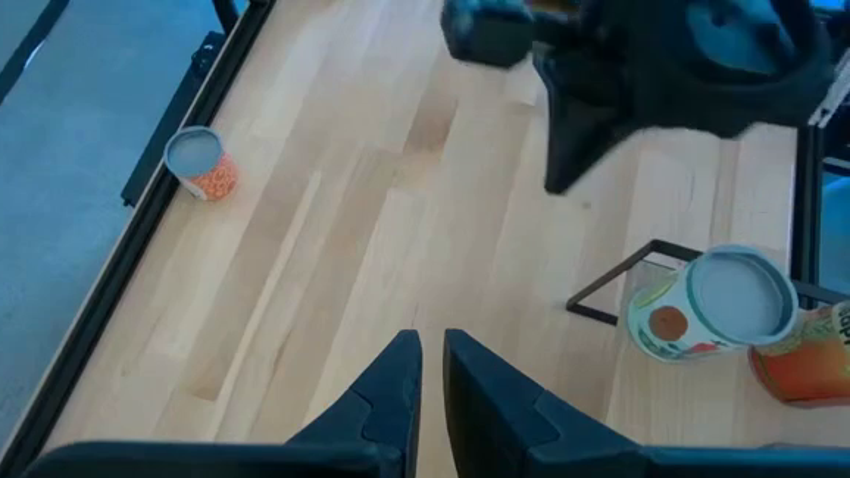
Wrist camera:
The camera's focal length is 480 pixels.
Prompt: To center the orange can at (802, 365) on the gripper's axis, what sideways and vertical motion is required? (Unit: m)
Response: right: 0.275 m; down: 0.116 m

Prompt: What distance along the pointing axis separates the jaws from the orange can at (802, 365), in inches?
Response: 7.3 in

